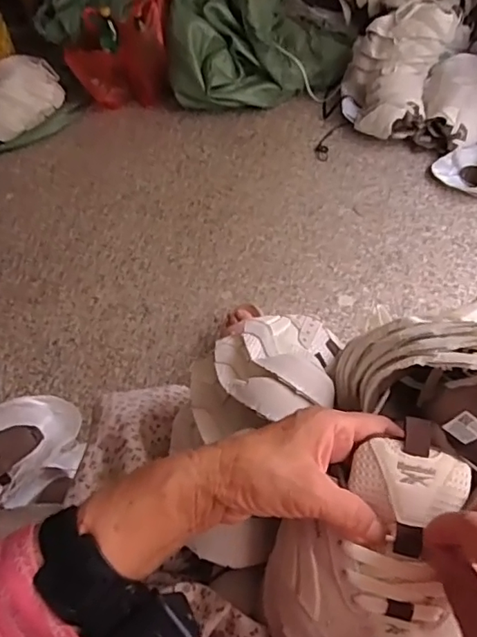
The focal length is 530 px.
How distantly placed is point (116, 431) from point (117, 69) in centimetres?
133.1

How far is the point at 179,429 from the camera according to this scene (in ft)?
1.531

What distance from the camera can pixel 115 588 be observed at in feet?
0.939

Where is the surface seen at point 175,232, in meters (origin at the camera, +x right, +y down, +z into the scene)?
(-0.148, -0.200, 1.260)

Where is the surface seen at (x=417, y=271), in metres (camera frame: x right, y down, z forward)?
(0.386, -0.101, 1.140)

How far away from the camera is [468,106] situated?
1.336m

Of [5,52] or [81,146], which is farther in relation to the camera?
[5,52]

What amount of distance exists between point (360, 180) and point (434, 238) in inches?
10.20

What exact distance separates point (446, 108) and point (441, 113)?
2.0cm

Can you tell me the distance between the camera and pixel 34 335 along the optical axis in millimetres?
1091

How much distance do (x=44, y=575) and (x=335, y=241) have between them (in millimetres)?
1030

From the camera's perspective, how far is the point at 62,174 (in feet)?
4.714

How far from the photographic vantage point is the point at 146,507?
0.293 m

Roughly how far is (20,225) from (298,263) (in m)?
0.676

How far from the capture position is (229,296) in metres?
1.127

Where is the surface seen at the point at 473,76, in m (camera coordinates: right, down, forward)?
(0.606, -0.622, 1.381)

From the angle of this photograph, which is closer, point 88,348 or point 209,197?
point 88,348

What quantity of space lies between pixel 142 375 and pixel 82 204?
1.791ft

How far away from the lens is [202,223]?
1280 mm

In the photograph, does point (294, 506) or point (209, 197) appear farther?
point (209, 197)

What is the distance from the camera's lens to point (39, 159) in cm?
147.5

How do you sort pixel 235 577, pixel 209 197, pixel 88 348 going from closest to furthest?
pixel 235 577, pixel 88 348, pixel 209 197

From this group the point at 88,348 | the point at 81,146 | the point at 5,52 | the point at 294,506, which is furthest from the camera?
the point at 5,52
